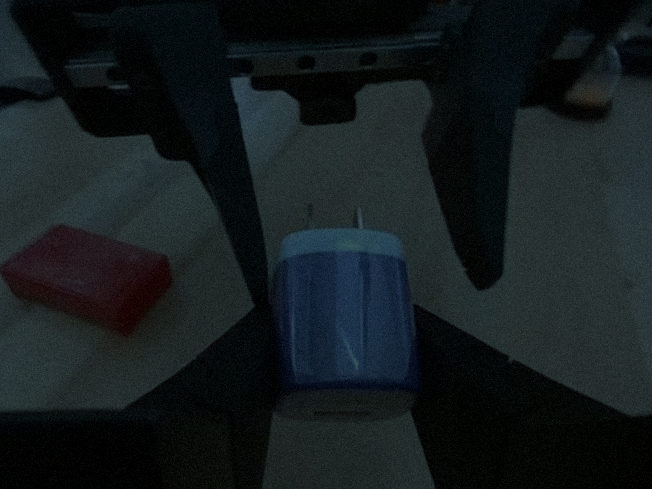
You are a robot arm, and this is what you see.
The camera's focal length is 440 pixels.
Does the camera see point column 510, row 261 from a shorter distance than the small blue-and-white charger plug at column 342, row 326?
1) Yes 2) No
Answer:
2)
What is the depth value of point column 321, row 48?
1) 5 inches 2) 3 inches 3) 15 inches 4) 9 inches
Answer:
1)
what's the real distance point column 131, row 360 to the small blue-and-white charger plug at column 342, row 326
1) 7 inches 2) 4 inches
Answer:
2)
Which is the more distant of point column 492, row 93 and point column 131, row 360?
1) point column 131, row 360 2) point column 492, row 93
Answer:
1)
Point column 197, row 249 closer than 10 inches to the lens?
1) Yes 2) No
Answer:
1)
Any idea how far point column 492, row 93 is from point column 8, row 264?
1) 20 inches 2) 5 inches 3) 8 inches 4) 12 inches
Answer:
3)
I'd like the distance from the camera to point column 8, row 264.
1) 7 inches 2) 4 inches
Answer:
1)
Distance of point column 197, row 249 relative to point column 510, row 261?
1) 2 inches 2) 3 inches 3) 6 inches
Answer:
3)
